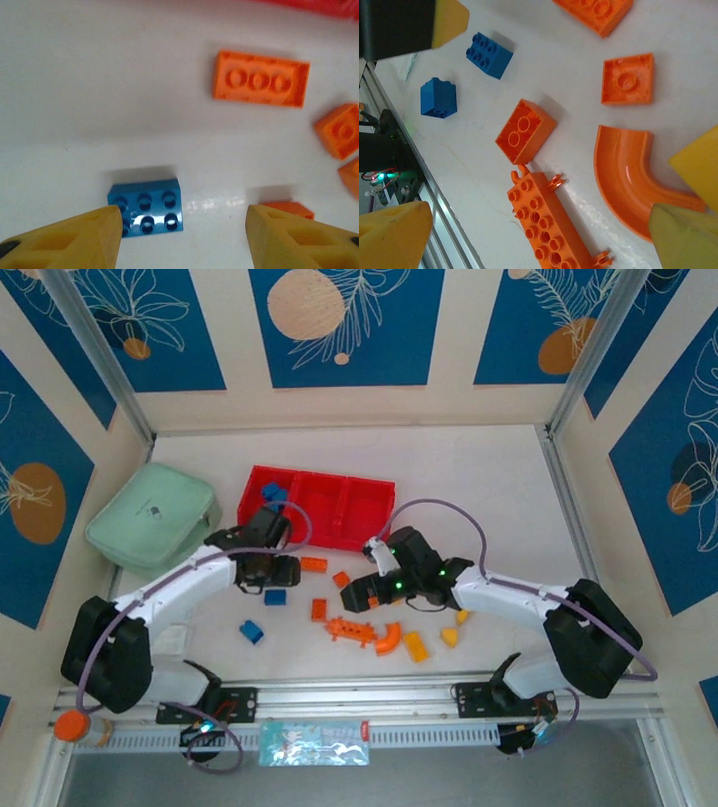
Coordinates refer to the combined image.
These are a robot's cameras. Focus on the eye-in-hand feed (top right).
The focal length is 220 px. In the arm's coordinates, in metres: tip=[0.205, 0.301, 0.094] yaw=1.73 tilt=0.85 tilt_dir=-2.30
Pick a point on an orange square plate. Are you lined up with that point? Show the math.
Orange square plate: pixel (628, 80)
Spot straight below the gripper: (596, 197)
Error right in the picture ≈ 0.022 m
Error up in the picture ≈ 0.080 m
Picture right, in the arm's axes = (cos(yaw), sin(yaw)) = (cos(1.73), sin(1.73)) = (-0.159, 0.987)
Picture up, in the arm's axes = (-sin(yaw), cos(yaw)) = (-0.987, -0.159)
Move = error right × picture right + error up × picture up = 0.022 × (-0.159, 0.987) + 0.080 × (-0.987, -0.159) = (-0.082, 0.009) m
Target = tip + move = (0.205, 0.301) + (-0.082, 0.009) = (0.123, 0.310) m
Distance to move = √((-0.082)² + 0.009²) = 0.082 m
Lined up (within 0.02 m)? 0.082 ≥ 0.02, so no
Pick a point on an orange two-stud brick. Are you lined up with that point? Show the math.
Orange two-stud brick: pixel (526, 130)
Spot straight below the gripper: (596, 197)
Error right in the picture ≈ -0.057 m
Error up in the picture ≈ 0.050 m
Picture right, in the arm's axes = (cos(yaw), sin(yaw)) = (cos(1.73), sin(1.73)) = (-0.159, 0.987)
Picture up, in the arm's axes = (-sin(yaw), cos(yaw)) = (-0.987, -0.159)
Move = error right × picture right + error up × picture up = -0.057 × (-0.159, 0.987) + 0.050 × (-0.987, -0.159) = (-0.040, -0.064) m
Target = tip + move = (0.205, 0.301) + (-0.040, -0.064) = (0.165, 0.237) m
Distance to move = √((-0.040)² + (-0.064)²) = 0.075 m
Lined up (within 0.02 m)? 0.075 ≥ 0.02, so no
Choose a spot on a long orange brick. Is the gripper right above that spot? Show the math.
Long orange brick: pixel (550, 223)
Spot straight below the gripper: (596, 197)
Error right in the picture ≈ -0.036 m
Error up in the picture ≈ -0.022 m
Picture right, in the arm's axes = (cos(yaw), sin(yaw)) = (cos(1.73), sin(1.73)) = (-0.159, 0.987)
Picture up, in the arm's axes = (-sin(yaw), cos(yaw)) = (-0.987, -0.159)
Move = error right × picture right + error up × picture up = -0.036 × (-0.159, 0.987) + (-0.022) × (-0.987, -0.159) = (0.027, -0.032) m
Target = tip + move = (0.205, 0.301) + (0.027, -0.032) = (0.232, 0.269) m
Distance to move = √(0.027² + (-0.032)²) = 0.042 m
Lined up (within 0.02 m)? 0.042 ≥ 0.02, so no
